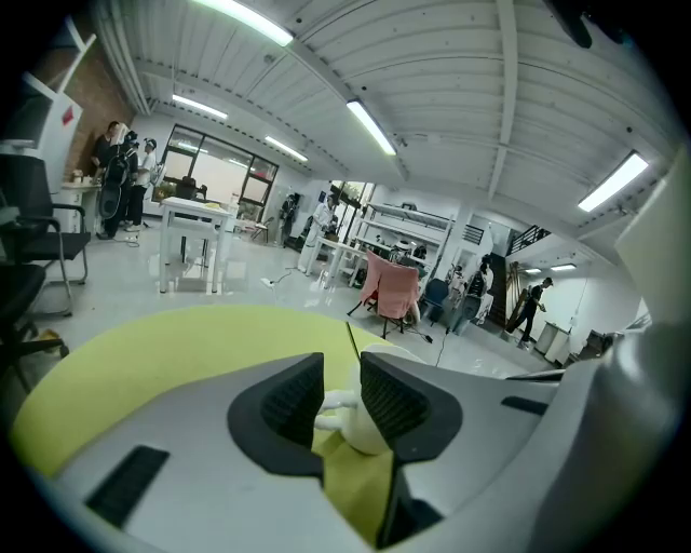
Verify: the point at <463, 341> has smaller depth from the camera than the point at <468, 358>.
no
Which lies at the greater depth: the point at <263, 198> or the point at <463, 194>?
the point at <263, 198>
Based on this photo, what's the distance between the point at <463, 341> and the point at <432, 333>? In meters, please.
0.75 m
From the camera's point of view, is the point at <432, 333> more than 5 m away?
no
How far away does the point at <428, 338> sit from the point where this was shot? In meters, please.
2.20 m
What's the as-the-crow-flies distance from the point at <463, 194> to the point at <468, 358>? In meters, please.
3.35 m
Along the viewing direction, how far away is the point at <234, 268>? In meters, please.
2.25 m
